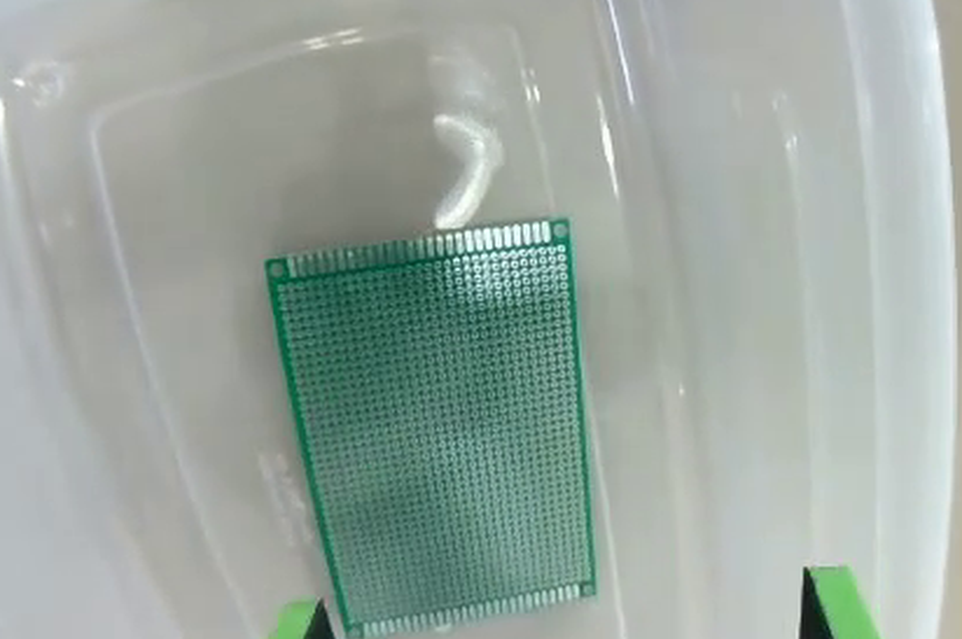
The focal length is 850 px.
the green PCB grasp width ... 3.2 inches.
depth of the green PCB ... 9.2 inches.
